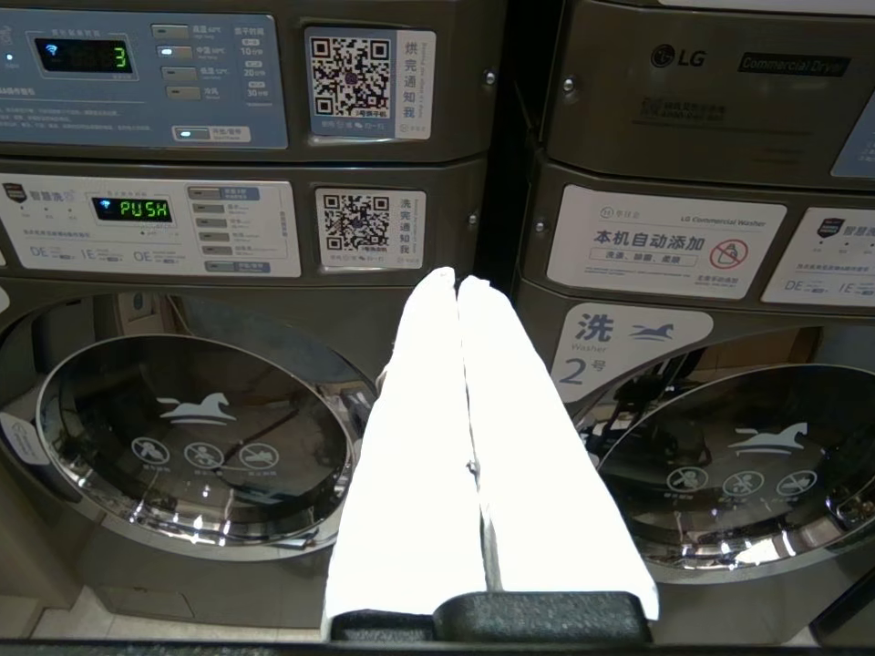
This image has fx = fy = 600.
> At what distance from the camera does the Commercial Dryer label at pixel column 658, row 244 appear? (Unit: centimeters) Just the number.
55.6
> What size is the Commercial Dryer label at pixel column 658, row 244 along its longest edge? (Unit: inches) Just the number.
7.6
